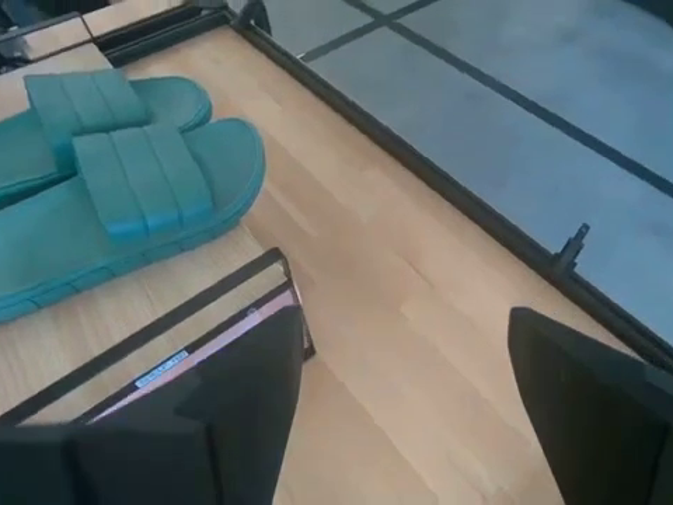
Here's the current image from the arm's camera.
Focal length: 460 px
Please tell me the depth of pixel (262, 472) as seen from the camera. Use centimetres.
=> 7.7 cm
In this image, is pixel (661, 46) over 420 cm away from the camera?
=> no
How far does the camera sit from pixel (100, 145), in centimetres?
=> 34.0 cm
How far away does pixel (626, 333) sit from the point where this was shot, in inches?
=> 17.0 in
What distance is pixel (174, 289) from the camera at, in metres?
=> 0.335 m
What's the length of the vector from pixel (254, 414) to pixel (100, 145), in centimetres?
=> 32.8 cm
